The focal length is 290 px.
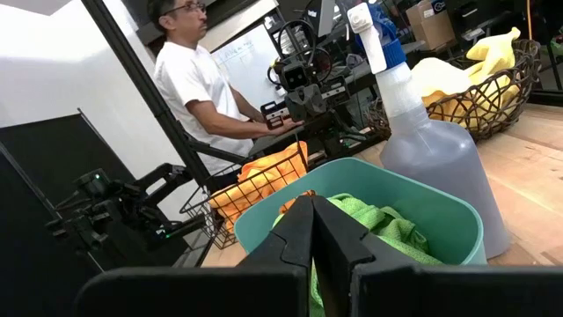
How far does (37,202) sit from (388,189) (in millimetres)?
2540

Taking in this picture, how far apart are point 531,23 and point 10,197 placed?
3.712 meters

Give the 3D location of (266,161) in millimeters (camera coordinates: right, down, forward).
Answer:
(-47, 6, 625)

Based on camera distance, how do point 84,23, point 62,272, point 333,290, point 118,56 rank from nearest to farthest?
point 333,290
point 118,56
point 62,272
point 84,23

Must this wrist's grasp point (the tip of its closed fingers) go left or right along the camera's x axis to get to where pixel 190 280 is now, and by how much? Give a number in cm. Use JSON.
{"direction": "left", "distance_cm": 2.2}

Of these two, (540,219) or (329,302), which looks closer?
(329,302)

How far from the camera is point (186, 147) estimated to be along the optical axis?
77.9 centimetres

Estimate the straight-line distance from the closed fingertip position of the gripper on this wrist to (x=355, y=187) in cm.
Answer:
30.0

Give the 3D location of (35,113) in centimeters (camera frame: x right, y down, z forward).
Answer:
(-210.4, -38.1, 236.3)

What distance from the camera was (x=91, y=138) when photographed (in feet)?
8.829

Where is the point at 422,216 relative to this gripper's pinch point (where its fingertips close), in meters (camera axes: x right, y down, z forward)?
(0.111, 0.033, 0.148)

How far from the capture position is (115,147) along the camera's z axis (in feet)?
9.552

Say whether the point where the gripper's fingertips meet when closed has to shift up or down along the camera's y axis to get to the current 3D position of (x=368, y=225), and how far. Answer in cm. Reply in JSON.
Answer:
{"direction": "down", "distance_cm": 4.5}

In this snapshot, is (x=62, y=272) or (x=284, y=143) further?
(x=62, y=272)

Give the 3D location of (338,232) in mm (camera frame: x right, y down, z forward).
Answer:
(13, 19, 75)

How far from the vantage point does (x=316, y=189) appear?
0.408m

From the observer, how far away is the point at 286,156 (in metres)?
0.644

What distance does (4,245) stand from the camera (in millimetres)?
1724

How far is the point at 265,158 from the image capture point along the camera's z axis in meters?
0.637

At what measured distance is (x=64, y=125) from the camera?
2484 mm

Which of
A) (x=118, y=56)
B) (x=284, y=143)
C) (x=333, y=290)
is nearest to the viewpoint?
(x=333, y=290)

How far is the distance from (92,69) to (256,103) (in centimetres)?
175.7

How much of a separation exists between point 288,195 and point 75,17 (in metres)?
3.734

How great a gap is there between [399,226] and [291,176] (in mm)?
348

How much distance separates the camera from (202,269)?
36mm

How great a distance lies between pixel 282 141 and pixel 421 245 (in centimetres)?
93.0

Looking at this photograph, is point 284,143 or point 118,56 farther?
point 284,143
